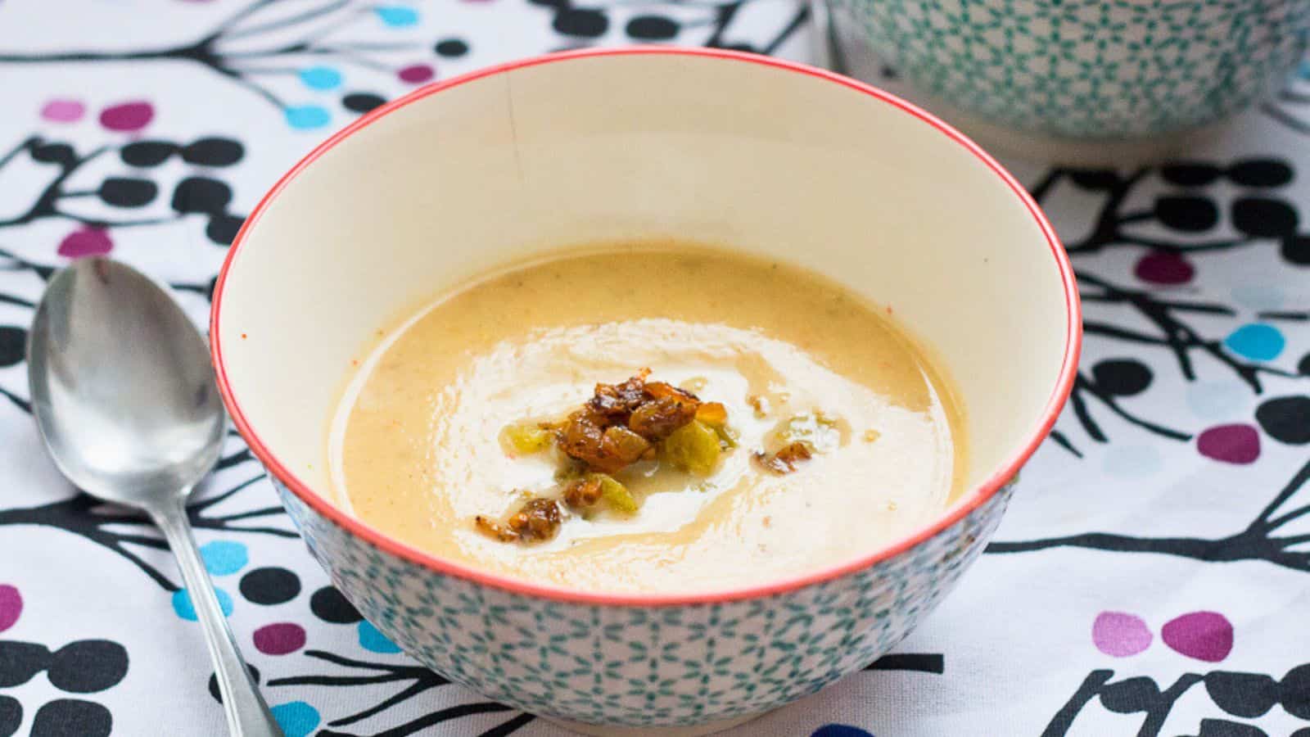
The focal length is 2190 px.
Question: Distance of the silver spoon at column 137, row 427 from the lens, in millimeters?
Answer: 395 mm

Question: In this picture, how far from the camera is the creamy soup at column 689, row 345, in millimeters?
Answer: 393 mm

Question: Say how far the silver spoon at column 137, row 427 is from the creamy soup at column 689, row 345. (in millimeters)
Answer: 101 mm

